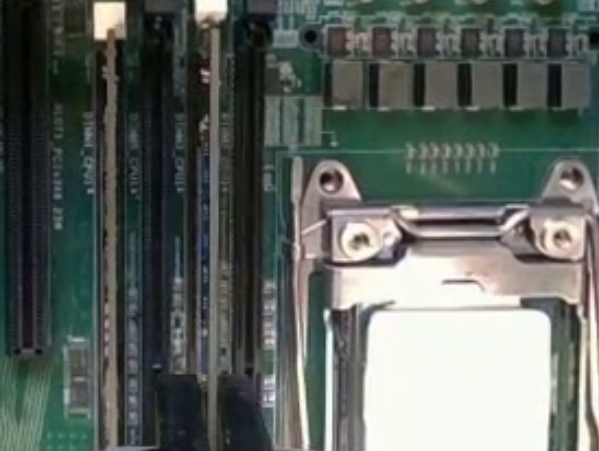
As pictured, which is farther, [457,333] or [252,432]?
[457,333]

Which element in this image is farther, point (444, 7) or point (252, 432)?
point (444, 7)

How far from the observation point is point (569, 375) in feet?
0.703

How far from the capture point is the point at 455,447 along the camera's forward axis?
0.679 feet

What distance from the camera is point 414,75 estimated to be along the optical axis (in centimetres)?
19.4

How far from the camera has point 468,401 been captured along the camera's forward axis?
20.6 cm

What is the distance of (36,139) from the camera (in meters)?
0.180

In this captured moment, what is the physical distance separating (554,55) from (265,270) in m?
0.082

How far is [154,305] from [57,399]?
3.1 cm

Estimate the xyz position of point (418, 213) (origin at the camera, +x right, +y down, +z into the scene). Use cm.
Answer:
(2.6, -0.3, 20.1)

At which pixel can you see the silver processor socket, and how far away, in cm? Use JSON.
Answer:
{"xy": [451, 347], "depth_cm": 20.3}

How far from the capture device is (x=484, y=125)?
0.205 meters

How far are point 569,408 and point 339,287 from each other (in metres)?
0.062

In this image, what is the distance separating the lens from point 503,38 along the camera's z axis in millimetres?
202

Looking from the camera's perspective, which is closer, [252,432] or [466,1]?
[252,432]

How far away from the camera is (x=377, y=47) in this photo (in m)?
0.196

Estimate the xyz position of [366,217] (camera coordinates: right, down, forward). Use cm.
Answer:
(1.4, -0.2, 19.7)

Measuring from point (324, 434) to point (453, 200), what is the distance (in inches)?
2.38
